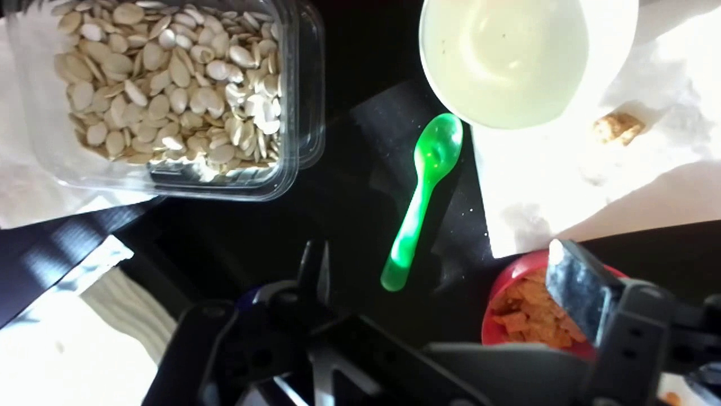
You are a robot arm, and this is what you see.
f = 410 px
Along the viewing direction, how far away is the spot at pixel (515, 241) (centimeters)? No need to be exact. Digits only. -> 34
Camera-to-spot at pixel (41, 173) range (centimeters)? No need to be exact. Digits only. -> 39
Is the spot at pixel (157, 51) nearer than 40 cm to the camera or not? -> yep
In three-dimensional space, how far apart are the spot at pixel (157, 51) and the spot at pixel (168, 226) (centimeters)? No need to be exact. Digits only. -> 17
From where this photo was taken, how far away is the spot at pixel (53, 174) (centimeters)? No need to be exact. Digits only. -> 38
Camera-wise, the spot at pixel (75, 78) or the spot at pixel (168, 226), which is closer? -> spot at pixel (75, 78)
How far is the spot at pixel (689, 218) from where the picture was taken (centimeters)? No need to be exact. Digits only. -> 31
